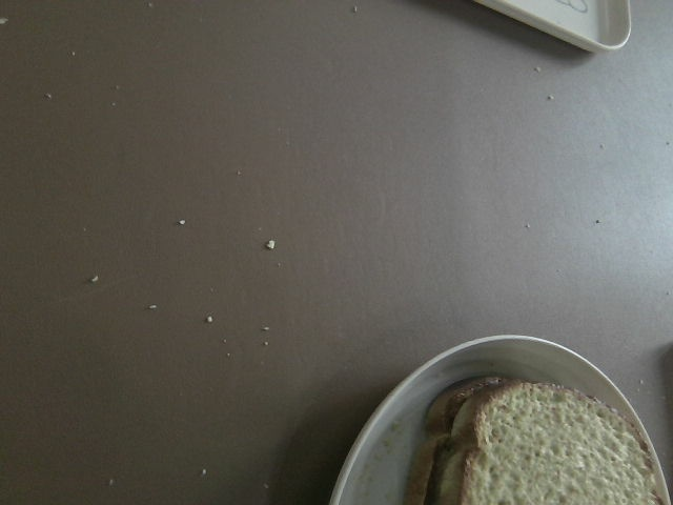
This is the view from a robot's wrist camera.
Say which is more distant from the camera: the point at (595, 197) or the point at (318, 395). The point at (595, 197)
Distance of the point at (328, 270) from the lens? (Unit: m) 0.236 m
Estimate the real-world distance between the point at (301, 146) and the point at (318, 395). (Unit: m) 0.119 m
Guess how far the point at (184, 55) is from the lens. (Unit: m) 0.227 m
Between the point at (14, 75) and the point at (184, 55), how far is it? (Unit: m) 0.070 m
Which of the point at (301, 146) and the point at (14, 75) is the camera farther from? The point at (301, 146)
